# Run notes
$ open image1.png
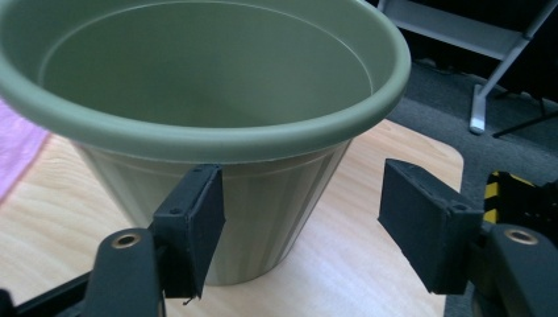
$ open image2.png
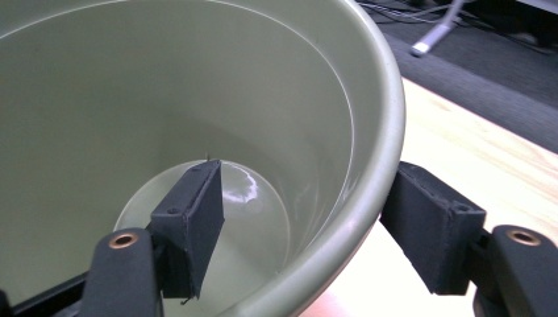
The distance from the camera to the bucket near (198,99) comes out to eight inches.
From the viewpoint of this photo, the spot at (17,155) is six inches away.
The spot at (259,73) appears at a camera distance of seven inches.
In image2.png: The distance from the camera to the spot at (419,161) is thirteen inches.
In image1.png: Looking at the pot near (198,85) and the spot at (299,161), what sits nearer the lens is the spot at (299,161).
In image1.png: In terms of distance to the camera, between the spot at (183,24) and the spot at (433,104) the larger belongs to the spot at (433,104).
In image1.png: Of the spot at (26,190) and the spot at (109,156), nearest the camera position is the spot at (109,156).
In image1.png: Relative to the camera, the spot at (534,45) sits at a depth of sixty-three inches.
